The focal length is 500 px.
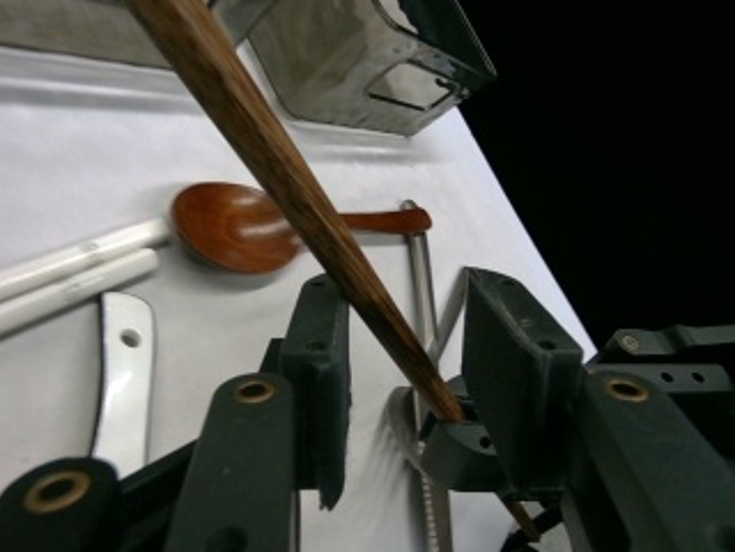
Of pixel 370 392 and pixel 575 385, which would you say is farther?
pixel 370 392

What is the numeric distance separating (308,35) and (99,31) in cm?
10.4

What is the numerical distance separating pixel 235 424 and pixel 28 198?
0.137m

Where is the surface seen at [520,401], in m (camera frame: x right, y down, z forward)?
(0.022, 0.018, 0.072)

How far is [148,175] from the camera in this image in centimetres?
19.3

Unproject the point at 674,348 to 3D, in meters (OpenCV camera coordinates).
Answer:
(0.094, 0.022, 0.152)

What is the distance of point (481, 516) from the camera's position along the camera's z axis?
25.7cm

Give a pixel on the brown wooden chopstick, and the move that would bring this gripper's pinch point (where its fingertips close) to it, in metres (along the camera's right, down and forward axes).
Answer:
(272, 162), offset (-0.023, -0.023, -0.045)

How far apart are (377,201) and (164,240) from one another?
0.155 metres

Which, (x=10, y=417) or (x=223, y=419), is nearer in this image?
(x=223, y=419)

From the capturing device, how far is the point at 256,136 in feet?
0.217

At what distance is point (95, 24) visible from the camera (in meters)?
0.177

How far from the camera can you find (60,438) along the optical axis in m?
0.135

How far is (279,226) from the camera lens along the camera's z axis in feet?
0.690

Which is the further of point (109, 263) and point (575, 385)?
point (109, 263)

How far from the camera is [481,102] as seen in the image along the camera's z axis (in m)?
1.094

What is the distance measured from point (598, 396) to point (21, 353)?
5.72 inches

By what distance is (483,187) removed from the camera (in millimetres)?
457
